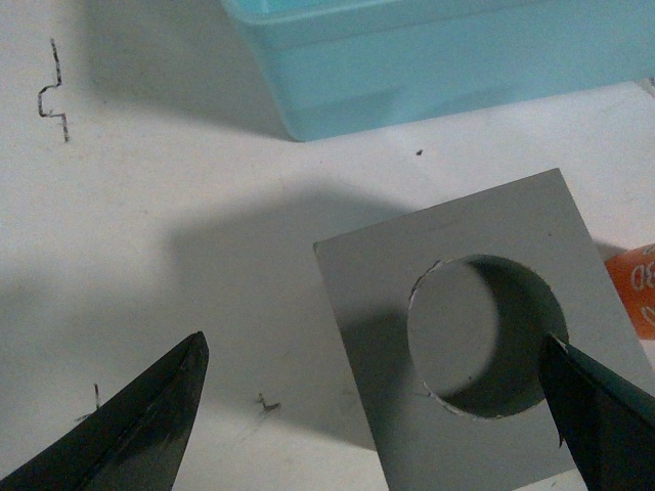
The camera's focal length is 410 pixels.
lateral/vertical alignment correction for the blue box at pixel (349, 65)
Reply in plain English.
0.0 centimetres to the left and 5.3 centimetres up in the gripper frame.
What is the depth gap between the gripper fingertips and the blue box, along the approach direction only? Reply in plain English.
Something like 9.7 centimetres.
